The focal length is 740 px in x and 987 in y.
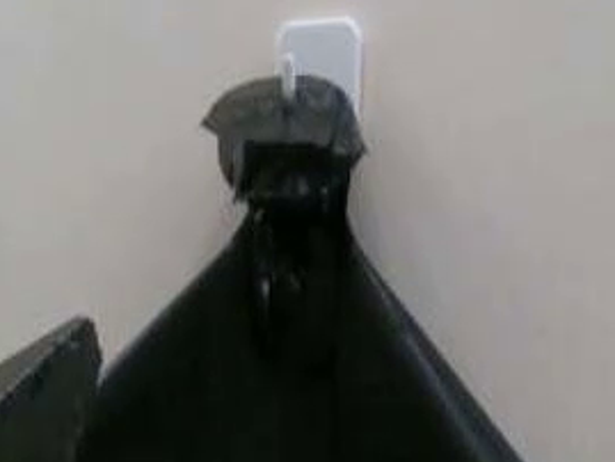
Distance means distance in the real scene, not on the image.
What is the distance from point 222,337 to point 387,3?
0.520ft

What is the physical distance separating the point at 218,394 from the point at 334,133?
0.117 meters

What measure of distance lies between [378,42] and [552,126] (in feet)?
0.323

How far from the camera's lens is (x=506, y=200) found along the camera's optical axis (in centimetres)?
36.4

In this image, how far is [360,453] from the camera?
0.350 meters

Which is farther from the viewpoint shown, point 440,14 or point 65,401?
point 440,14

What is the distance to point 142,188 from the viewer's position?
45.0 centimetres

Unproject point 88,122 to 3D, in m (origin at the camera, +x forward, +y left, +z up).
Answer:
(0.472, 0.136, 0.049)

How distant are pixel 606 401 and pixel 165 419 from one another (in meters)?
0.219

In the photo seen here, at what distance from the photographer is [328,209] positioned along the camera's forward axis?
1.201ft

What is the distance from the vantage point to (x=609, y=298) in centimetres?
33.9

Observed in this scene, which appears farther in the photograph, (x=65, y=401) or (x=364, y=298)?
(x=364, y=298)

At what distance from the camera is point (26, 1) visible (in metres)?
0.503

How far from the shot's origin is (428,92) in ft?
1.272

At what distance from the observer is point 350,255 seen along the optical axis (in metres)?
0.367

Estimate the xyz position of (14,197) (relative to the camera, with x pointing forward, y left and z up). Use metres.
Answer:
(0.488, 0.188, 0.015)

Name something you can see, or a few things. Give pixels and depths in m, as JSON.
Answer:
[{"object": "wall", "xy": [552, 277], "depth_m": 0.351}]
